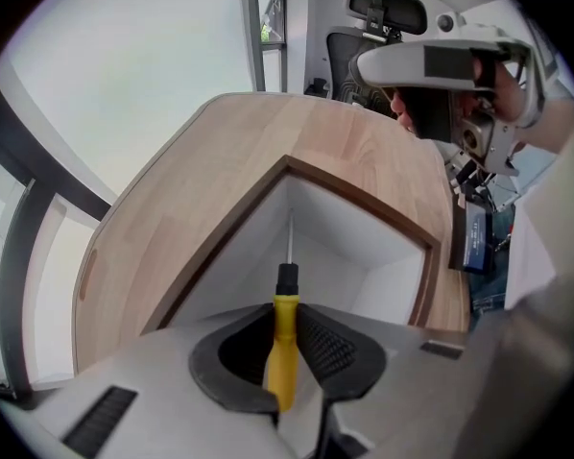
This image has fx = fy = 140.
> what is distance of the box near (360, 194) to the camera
It's 8.5cm away.
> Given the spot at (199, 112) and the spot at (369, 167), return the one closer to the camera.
Closer: the spot at (369, 167)
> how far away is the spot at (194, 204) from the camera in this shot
Estimated at 19.2cm.
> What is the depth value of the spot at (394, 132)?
Approximately 30.0cm.
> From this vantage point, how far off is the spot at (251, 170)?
Maybe 21.9cm.
